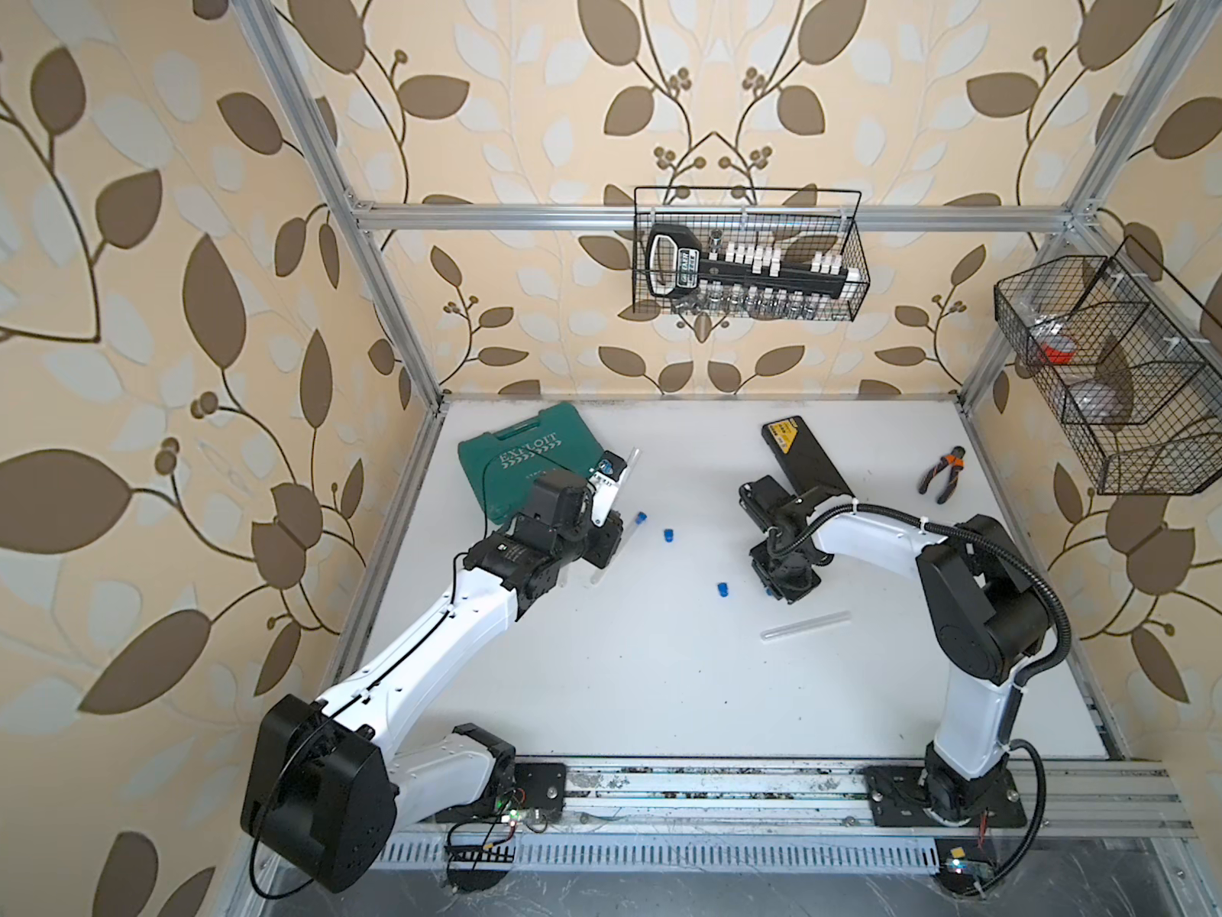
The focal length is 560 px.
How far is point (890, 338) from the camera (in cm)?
113.3
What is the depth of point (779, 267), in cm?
82.9
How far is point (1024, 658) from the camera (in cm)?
54.0
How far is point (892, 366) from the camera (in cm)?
119.5
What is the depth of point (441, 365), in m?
1.213
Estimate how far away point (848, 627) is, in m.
0.911
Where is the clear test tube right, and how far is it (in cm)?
(844, 614), 92.5 cm
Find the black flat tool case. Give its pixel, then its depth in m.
(800, 457), 1.100 m
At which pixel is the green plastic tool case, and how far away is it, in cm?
(504, 470), 105.0 cm
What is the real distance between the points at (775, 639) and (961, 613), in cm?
43.4
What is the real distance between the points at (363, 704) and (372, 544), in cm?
70.6
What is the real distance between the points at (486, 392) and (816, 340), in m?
0.723
